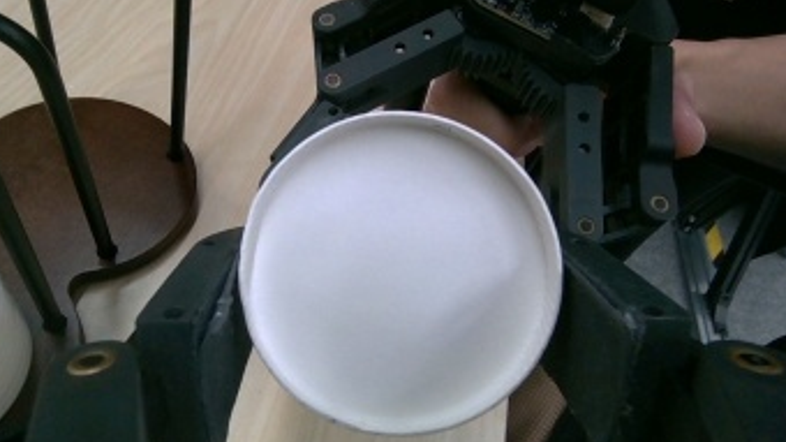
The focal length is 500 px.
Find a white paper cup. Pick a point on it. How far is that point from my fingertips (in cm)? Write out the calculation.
Where the fingertips would meet: pixel (385, 265), depth ≈ 11.4 cm
White paper cup: pixel (401, 264), depth ≈ 7.8 cm
Ahead = object depth - fingertip depth = 7.8 - 11.4 = -3.6 cm
Right of the fingertips ≈ -0.1 cm
Down from the fingertips ≈ -0.2 cm
Distance = sqrt(ahead^2 + right^2 + down^2) = sqrt((-3.6)^2 + (-0.1)^2 + (-0.2)^2) = 3.6 cm
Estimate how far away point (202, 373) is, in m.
0.070
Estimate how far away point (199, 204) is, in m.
0.263
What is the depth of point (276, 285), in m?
0.082
